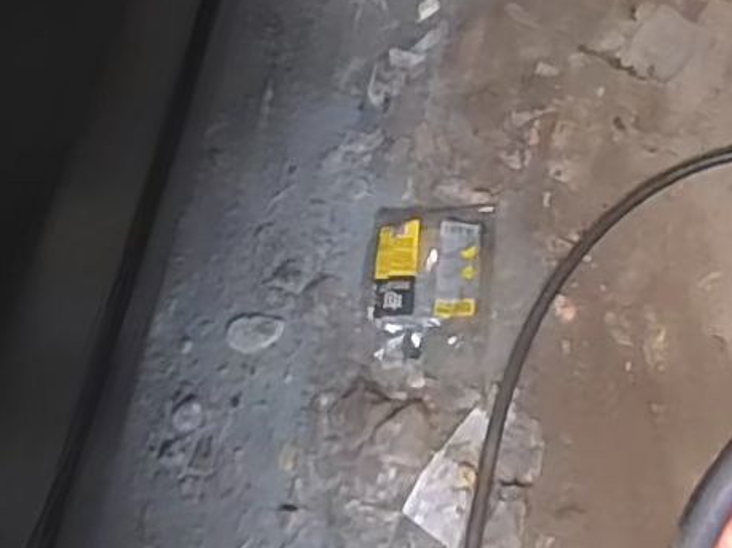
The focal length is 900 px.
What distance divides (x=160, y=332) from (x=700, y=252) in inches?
20.76

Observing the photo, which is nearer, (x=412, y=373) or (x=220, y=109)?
(x=412, y=373)

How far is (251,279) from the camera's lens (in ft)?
3.122

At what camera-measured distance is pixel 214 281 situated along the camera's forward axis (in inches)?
38.05

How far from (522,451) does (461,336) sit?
11.9 centimetres

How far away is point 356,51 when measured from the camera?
3.345 ft

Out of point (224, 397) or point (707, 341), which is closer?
point (707, 341)

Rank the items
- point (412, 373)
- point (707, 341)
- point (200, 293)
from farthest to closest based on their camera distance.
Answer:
point (200, 293) → point (412, 373) → point (707, 341)

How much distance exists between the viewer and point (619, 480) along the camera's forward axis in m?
0.764

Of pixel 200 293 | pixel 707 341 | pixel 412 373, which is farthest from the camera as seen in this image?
pixel 200 293

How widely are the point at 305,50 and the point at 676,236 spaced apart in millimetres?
474

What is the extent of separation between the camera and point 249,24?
1095 millimetres

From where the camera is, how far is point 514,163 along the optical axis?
907mm

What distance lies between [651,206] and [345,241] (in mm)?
308

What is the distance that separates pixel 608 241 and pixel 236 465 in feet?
1.279

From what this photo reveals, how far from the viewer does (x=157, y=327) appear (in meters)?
0.972

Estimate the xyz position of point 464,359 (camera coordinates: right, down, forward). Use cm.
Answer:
(9.3, 7.7, 84.6)

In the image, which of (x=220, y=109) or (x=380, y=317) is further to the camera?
(x=220, y=109)

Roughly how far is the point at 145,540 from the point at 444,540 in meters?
0.260

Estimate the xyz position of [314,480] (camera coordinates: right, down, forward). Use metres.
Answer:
(-0.036, 0.178, 0.857)

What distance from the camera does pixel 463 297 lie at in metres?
0.856

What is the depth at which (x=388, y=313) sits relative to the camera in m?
0.878

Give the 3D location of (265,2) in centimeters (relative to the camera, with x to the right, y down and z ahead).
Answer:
(-11.2, -32.1, 110.0)
